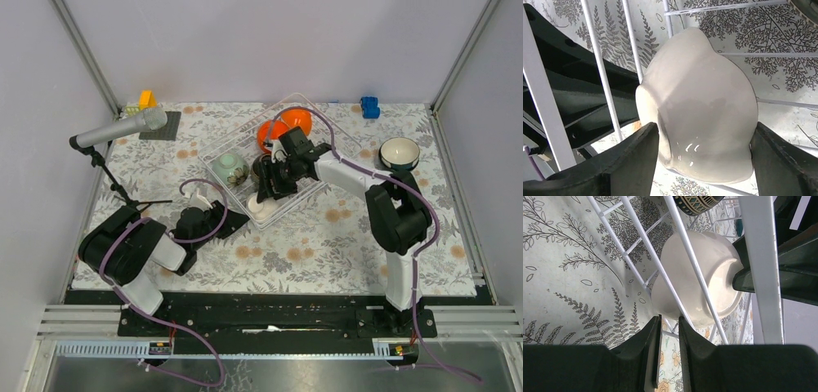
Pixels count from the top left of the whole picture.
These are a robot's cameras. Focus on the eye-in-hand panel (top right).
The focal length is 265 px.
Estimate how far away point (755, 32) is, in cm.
18.4
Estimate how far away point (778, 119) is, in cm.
19.8
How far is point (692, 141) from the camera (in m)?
0.132
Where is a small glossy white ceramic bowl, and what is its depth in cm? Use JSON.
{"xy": [697, 103], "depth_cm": 12.9}
